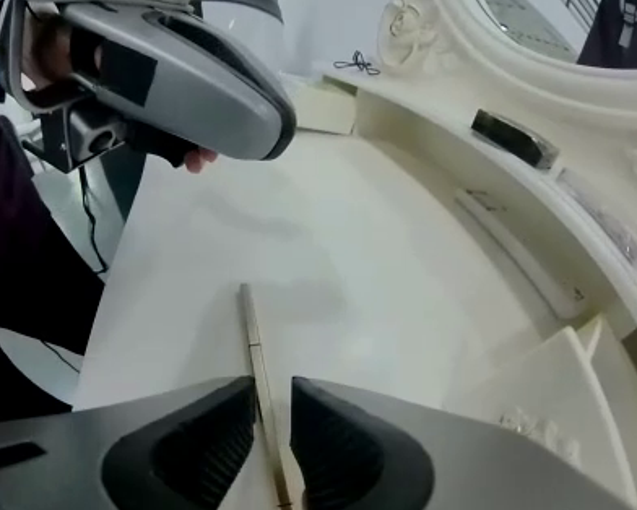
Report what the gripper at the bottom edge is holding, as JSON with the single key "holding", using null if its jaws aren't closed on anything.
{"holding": null}
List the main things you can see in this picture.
White dressing table, mirror, thin stick, hand-held device, gripper jaws
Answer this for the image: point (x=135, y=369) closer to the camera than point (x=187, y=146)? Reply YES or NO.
YES
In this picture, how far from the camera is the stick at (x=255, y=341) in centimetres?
approximately 12.8 centimetres
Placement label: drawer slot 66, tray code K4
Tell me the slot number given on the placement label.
Slot 66
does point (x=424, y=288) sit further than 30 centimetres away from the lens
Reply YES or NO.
NO
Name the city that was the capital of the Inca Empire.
The capital of the Inca Empire was Cusco.
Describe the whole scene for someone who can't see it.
A white dressing table with a curved raised shelf and an ornate mirror frame fills most of the view, and a thin, pale stick lies on its top. The dark jaws of a gripper are open at the bottom edge, and a hand at the upper left holds a bulky grey device. A few small items rest on and below the shelf, including a dark, shiny rectangular one.
